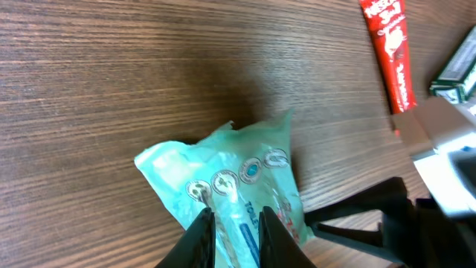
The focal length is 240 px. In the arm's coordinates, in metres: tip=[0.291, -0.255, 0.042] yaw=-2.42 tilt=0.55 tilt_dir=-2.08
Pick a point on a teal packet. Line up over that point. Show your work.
Teal packet: at (227, 174)
Where the gripper would land: (203, 184)
Gap right in the picture: about 0.011 m
Gap up in the picture: about 0.005 m
Picture right, in the arm's axes = (cos(yaw), sin(yaw)) = (cos(-2.42), sin(-2.42)) = (-0.751, -0.661)
Picture up, in the arm's axes = (-sin(yaw), cos(yaw)) = (0.661, -0.751)
Move = gap right * picture right + gap up * picture up = 0.011 * (-0.751, -0.661) + 0.005 * (0.661, -0.751) = (-0.005, -0.011) m
Target = tip + move = (0.291, -0.255) + (-0.005, -0.011) = (0.286, -0.266) m
Distance to move = sqrt((-0.005)^2 + (-0.011)^2) = 0.012 m
Lined up already (within 0.02 m)? 0.012 < 0.02, so yes
